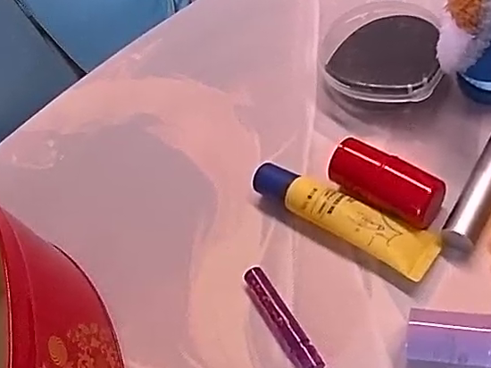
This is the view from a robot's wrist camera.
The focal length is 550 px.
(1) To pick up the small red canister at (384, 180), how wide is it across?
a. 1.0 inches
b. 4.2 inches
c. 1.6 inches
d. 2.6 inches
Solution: a
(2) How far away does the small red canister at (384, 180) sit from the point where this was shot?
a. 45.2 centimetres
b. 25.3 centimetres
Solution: b
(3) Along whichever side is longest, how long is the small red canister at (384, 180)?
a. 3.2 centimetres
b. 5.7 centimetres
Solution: b
